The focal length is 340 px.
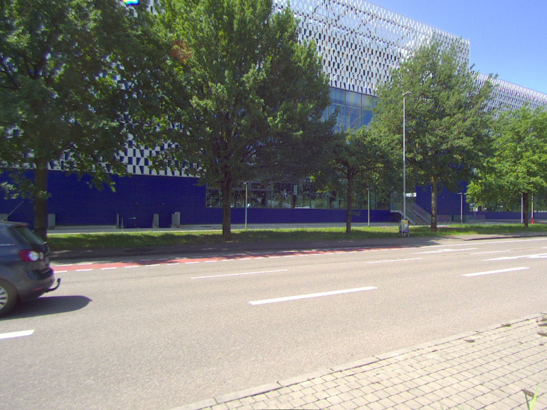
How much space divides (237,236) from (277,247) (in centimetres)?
549

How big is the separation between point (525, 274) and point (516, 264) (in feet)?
7.38

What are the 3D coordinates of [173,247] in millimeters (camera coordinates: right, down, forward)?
(-5044, 2070, 17346)

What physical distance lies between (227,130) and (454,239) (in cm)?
1576

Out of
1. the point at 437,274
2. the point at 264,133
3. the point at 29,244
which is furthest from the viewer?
the point at 264,133

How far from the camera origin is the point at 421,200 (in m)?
50.1

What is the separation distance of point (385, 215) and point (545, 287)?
137 feet

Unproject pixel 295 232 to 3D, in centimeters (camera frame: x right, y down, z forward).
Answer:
(176, 204, 2593)

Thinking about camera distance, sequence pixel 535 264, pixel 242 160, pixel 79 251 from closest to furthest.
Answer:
1. pixel 79 251
2. pixel 535 264
3. pixel 242 160

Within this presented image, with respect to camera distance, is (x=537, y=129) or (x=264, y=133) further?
(x=537, y=129)

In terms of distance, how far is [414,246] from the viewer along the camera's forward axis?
17005mm

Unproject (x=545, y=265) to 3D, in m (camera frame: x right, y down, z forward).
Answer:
(8.02, 1.73, 9.52)

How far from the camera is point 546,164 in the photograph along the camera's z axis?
111 feet

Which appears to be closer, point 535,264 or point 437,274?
point 437,274

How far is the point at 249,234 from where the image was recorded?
24921mm

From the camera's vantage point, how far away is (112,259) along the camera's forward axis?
13332 millimetres

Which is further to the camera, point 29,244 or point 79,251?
point 79,251

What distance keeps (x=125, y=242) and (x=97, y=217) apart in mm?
14516

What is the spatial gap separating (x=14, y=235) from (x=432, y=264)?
1055 cm

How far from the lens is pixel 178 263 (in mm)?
11735

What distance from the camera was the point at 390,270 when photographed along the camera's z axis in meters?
9.29

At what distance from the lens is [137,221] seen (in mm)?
33155

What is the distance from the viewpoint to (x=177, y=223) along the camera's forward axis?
3179 cm
